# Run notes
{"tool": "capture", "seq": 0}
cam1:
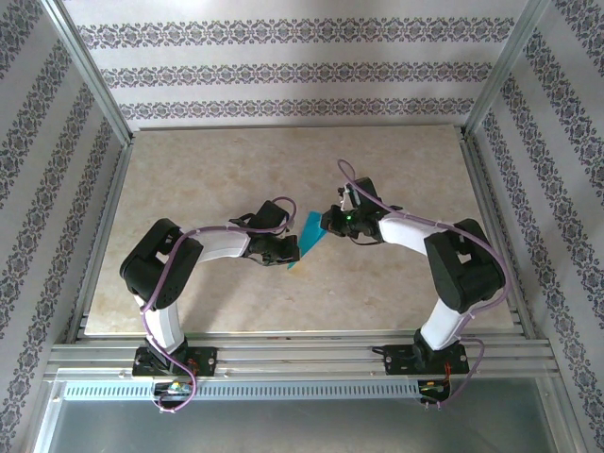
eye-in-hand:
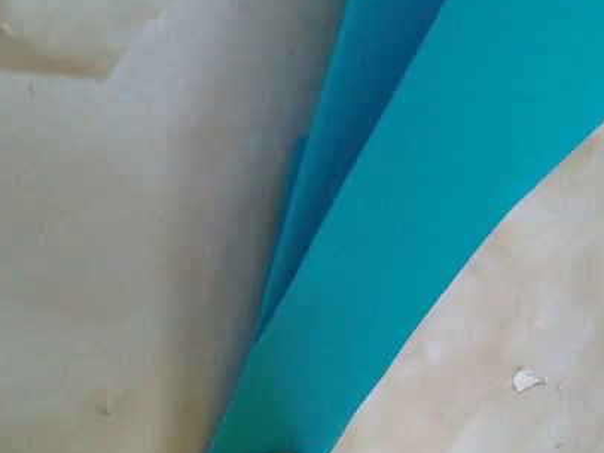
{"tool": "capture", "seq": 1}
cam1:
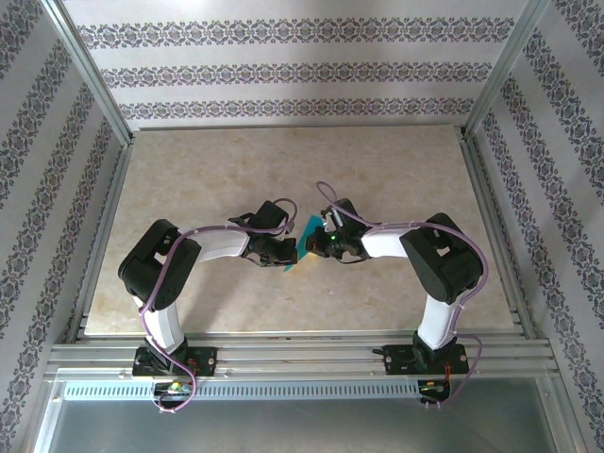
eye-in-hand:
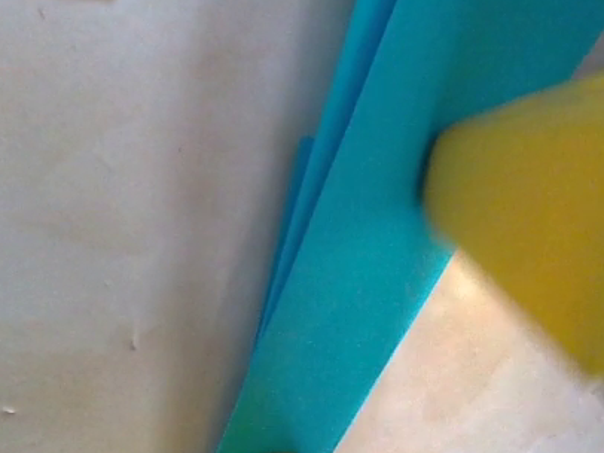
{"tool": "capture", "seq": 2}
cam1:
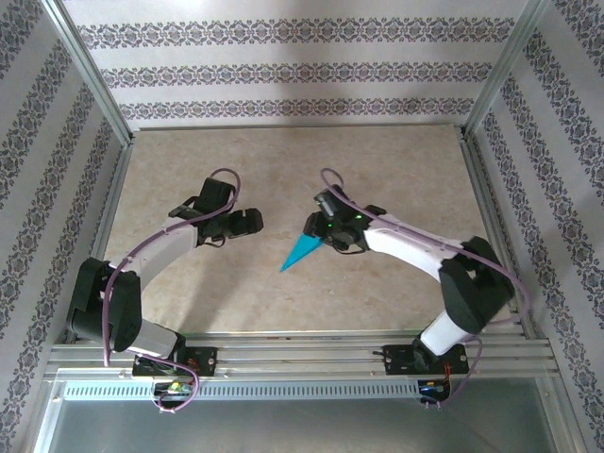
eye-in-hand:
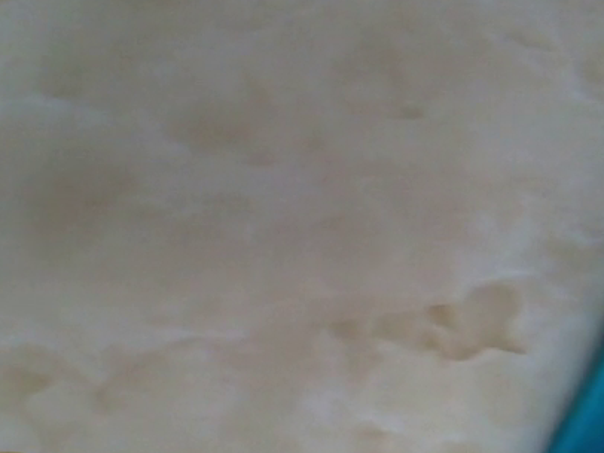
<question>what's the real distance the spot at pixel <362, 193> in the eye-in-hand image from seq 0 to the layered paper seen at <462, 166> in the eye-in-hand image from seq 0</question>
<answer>1.6 centimeters.</answer>
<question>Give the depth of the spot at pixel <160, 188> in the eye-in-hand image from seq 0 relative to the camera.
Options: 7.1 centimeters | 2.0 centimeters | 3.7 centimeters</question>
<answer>7.1 centimeters</answer>
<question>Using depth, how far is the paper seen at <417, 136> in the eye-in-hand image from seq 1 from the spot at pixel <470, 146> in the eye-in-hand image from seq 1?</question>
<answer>0.9 centimeters.</answer>
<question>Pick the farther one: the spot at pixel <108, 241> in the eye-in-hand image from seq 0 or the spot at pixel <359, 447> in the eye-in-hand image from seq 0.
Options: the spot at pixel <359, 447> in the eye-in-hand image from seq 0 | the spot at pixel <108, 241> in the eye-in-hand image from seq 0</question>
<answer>the spot at pixel <359, 447> in the eye-in-hand image from seq 0</answer>
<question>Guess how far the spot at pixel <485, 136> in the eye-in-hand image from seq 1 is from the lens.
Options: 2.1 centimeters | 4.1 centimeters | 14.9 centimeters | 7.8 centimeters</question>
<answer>7.8 centimeters</answer>
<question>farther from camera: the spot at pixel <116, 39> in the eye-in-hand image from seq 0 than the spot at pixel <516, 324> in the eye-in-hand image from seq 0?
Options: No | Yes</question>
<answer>No</answer>
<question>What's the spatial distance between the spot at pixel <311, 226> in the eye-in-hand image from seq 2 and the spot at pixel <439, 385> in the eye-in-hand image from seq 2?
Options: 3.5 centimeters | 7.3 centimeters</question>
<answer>7.3 centimeters</answer>
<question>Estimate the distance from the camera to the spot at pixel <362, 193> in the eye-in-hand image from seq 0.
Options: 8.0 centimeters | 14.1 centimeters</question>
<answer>8.0 centimeters</answer>
